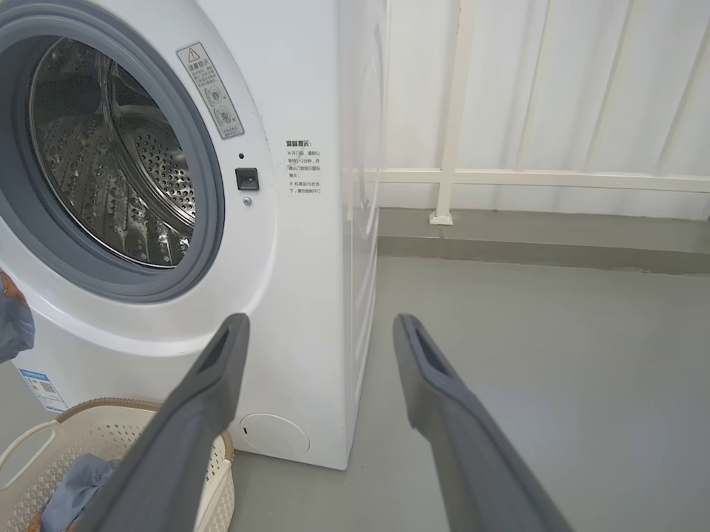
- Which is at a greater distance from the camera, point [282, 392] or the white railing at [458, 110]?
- The white railing at [458, 110] is further away.
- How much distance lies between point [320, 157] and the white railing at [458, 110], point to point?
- My estimate is 79.7 cm.
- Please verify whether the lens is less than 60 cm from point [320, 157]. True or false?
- true
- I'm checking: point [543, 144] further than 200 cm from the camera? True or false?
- false
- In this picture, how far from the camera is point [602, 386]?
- 69.2 cm.
